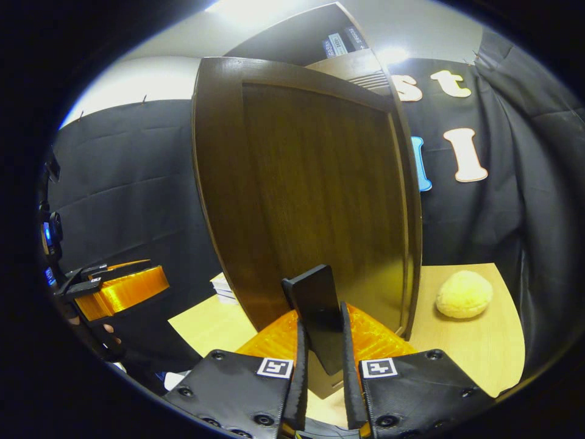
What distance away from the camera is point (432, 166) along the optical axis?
0.728 meters

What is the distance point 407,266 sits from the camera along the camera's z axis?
288 mm

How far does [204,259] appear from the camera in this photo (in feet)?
3.826

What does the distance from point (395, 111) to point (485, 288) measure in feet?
1.701

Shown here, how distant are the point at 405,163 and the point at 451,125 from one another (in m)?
0.821

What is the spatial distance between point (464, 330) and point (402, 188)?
463mm

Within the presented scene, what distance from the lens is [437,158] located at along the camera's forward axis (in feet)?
2.315

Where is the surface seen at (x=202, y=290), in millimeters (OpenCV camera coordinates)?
(-629, 522, 1140)

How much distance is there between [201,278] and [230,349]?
819mm

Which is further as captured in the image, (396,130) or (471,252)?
(471,252)

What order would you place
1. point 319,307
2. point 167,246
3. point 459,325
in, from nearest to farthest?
1. point 319,307
2. point 459,325
3. point 167,246

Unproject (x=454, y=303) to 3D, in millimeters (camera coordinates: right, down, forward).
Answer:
(400, 246, 325)

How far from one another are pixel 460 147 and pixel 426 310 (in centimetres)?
85.1

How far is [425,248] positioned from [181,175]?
149.5cm

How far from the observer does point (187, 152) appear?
1.081m

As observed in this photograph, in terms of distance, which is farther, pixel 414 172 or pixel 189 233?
pixel 189 233

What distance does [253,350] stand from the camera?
0.256 ft

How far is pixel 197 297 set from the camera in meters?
1.116

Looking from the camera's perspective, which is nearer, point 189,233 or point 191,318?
point 191,318

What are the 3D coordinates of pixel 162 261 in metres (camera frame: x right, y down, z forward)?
(-0.820, 0.278, 0.990)

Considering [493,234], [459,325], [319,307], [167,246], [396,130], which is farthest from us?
[167,246]

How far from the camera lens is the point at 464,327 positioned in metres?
0.283

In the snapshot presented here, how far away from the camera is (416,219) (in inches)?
10.43
